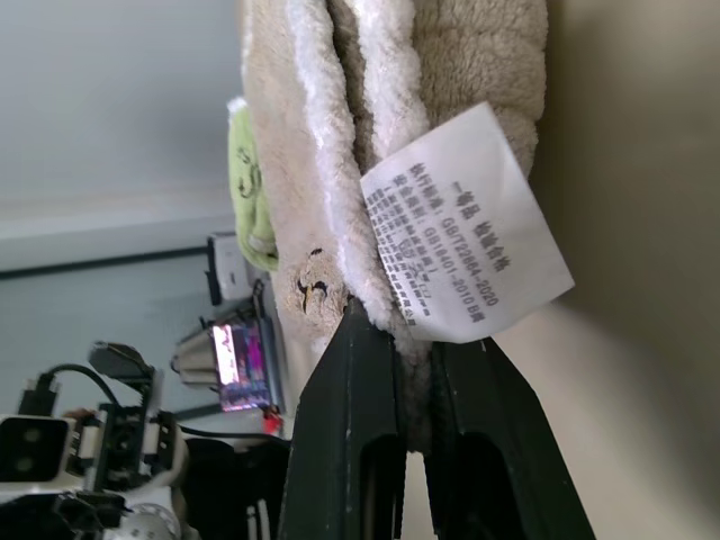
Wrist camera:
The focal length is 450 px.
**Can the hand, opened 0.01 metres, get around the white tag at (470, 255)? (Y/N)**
N

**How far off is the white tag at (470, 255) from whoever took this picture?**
2.4 inches

